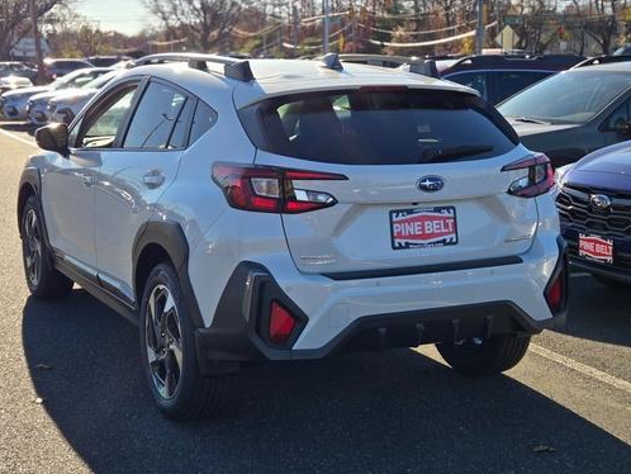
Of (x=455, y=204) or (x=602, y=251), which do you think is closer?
(x=455, y=204)

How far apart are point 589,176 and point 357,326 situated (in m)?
3.12

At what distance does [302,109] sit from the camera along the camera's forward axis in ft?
13.0

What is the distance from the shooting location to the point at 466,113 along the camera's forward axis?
14.2 feet

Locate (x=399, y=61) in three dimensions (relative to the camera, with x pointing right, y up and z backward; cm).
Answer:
(53, 111, -561)

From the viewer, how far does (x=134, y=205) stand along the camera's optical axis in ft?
14.9

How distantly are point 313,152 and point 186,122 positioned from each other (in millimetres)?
892

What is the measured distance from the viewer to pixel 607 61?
391 inches

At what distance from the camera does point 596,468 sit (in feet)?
12.4

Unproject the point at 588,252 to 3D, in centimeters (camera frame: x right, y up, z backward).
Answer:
(183, -11, -601)

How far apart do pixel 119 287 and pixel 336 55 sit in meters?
1.74

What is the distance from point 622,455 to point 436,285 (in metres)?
1.10

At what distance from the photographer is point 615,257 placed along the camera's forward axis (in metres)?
5.81

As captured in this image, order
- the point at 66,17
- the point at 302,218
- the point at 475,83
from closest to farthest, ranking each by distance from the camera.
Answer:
the point at 302,218 → the point at 475,83 → the point at 66,17

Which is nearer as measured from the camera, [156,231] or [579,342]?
[156,231]

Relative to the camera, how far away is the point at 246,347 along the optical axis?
3.77 meters

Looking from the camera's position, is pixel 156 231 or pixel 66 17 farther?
pixel 66 17

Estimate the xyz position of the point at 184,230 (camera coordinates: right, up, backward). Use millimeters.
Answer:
(-589, 31, -4003)

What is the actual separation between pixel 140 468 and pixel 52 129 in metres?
2.81

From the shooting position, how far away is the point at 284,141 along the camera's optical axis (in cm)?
382

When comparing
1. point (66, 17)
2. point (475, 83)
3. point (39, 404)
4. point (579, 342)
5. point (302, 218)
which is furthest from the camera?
point (66, 17)

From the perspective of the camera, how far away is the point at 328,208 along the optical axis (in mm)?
3707

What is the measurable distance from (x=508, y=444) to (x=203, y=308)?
58.6 inches
